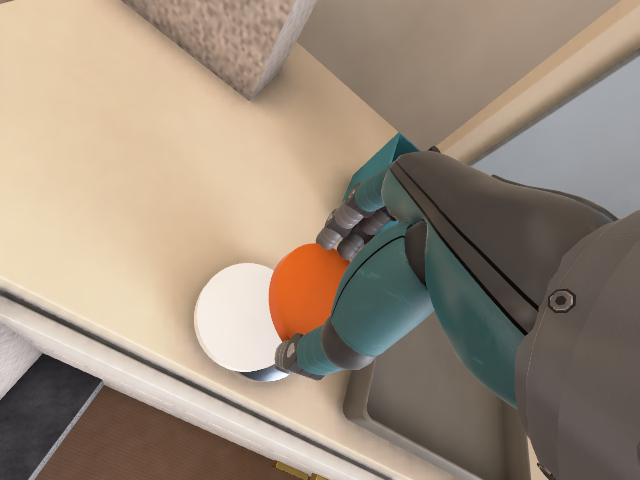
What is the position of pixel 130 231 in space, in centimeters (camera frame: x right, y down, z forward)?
(-16.1, -0.7, 25.7)

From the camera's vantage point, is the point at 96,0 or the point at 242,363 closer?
the point at 242,363

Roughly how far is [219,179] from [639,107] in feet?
1.572

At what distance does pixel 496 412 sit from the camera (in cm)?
39.2

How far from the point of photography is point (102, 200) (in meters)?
0.255

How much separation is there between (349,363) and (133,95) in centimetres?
34.7

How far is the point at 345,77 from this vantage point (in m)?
0.873

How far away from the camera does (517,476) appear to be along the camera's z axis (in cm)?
34.1

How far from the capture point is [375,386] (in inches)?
12.27

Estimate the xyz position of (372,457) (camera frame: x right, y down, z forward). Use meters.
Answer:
(0.050, 0.208, 0.288)

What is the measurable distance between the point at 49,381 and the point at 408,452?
0.610 metres

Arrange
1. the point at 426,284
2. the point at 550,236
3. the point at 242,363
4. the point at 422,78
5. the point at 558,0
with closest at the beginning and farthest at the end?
the point at 550,236, the point at 426,284, the point at 242,363, the point at 558,0, the point at 422,78

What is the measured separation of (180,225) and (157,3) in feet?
0.882

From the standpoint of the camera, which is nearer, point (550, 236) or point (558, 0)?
point (550, 236)

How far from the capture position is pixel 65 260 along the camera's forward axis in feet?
0.738

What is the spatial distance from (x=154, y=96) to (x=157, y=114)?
24 millimetres

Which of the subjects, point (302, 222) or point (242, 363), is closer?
point (242, 363)

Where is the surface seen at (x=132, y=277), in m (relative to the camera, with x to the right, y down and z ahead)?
(-0.151, 0.030, 0.244)

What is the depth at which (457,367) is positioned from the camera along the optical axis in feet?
1.273

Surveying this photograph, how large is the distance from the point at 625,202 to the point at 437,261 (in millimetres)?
537

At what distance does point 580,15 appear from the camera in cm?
63.1

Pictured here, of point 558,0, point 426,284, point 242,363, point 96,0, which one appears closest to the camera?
point 426,284

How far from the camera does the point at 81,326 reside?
30.9cm
